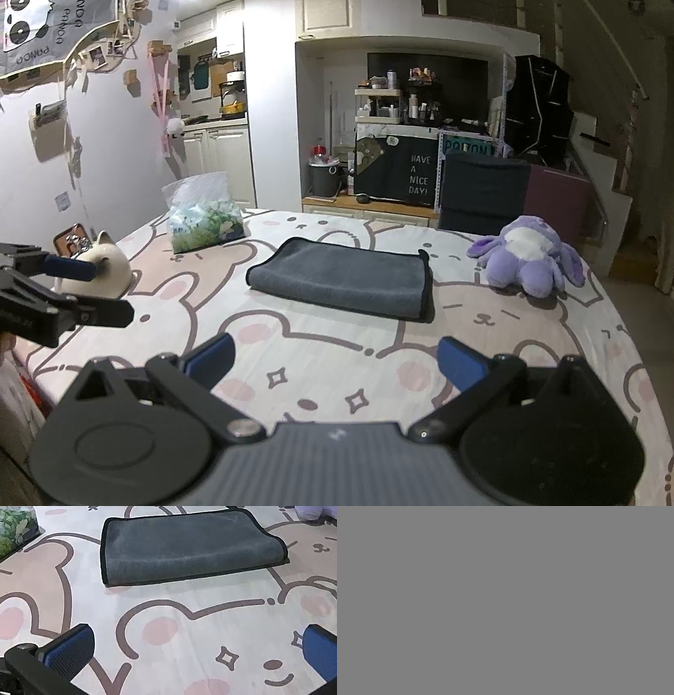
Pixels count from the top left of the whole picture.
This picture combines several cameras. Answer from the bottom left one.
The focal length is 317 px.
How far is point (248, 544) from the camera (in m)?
0.533
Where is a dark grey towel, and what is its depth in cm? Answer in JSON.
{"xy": [189, 547], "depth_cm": 52.9}
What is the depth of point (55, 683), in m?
0.073
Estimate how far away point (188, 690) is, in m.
0.324
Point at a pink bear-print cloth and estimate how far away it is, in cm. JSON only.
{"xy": [199, 634], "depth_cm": 39.3}
